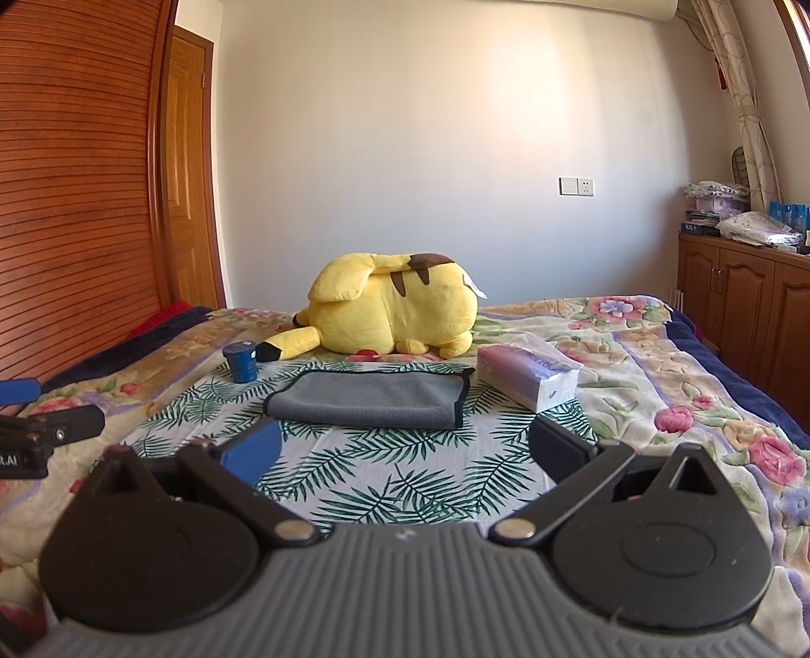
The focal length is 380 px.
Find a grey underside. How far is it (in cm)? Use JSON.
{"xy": [414, 401], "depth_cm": 53.7}
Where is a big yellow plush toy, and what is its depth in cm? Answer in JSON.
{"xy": [406, 304], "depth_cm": 79.6}
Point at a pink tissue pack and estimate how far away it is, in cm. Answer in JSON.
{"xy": [527, 368], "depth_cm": 51.6}
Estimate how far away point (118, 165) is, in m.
0.716
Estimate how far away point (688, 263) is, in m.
1.420
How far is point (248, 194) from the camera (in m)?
1.823
